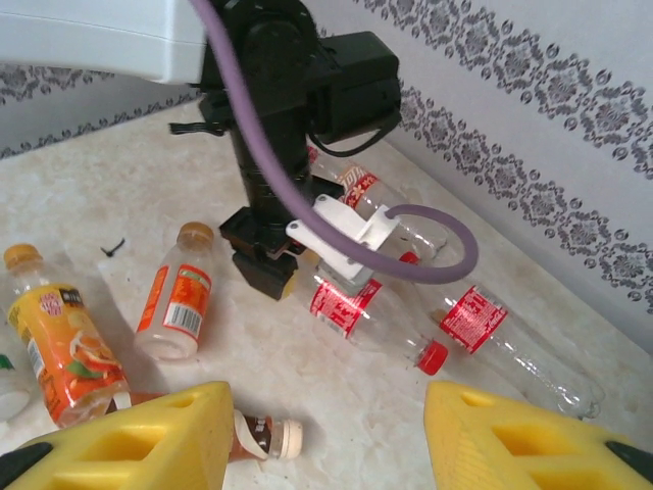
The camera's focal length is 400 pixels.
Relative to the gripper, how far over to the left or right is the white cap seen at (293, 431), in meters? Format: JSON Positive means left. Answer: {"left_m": 0.03}
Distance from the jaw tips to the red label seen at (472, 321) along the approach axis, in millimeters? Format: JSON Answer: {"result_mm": 273}
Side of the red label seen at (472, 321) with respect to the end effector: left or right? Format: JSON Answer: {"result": "right"}
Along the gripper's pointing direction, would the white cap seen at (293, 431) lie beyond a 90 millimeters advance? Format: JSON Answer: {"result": true}
